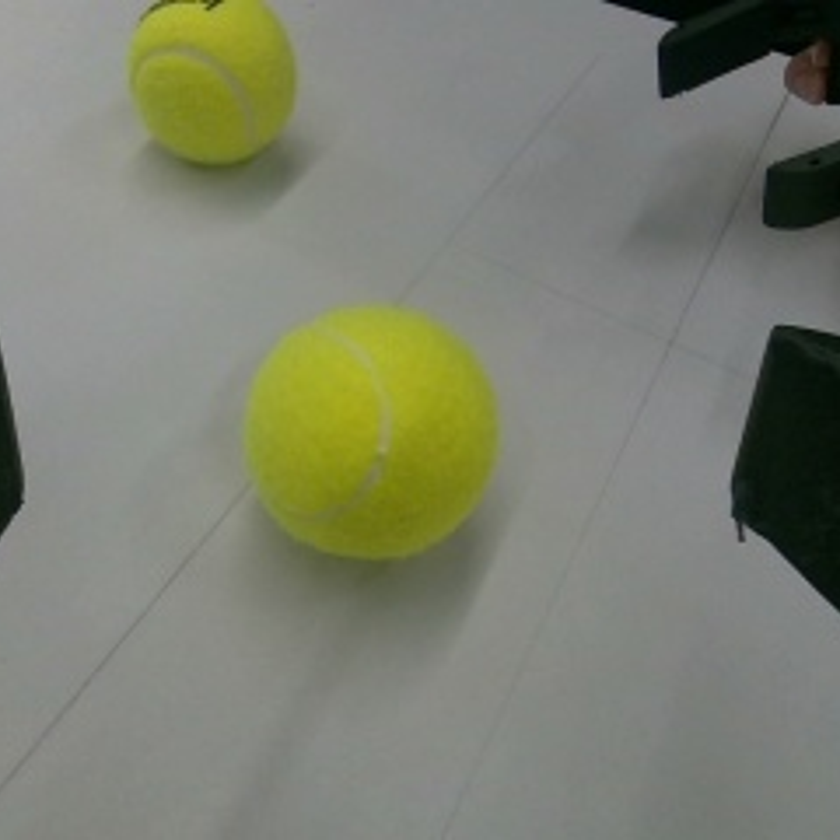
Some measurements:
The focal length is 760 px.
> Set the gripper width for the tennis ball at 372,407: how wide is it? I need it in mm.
Roughly 61 mm.
